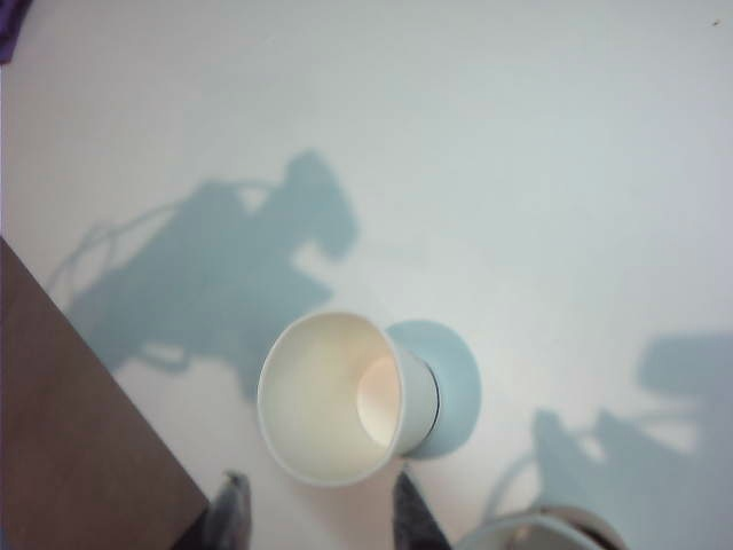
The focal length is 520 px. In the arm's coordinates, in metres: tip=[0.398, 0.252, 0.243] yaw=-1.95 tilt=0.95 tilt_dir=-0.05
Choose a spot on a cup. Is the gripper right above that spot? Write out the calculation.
Cup: pixel (347, 401)
Going straight down, the gripper lands at: (515, 464)
Error right in the image ~ -0.098 m
Error up in the image ~ 0.032 m
Image right, in the arm's axes = (cos(yaw), sin(yaw)) = (cos(-1.95), sin(-1.95)) = (-0.370, -0.929)
Image up, in the arm's axes = (-sin(yaw), cos(yaw)) = (0.929, -0.370)
Move = error right * image right + error up * image up = -0.098 * (-0.370, -0.929) + 0.032 * (0.929, -0.370) = (0.066, 0.079) m
New position = tip + move = (0.398, 0.252) + (0.066, 0.079) = (0.464, 0.331) m
Distance to move = sqrt(0.066**2 + 0.079**2) = 0.103 m
Lined up (within 0.02 m)? 0.103 >= 0.02, so no
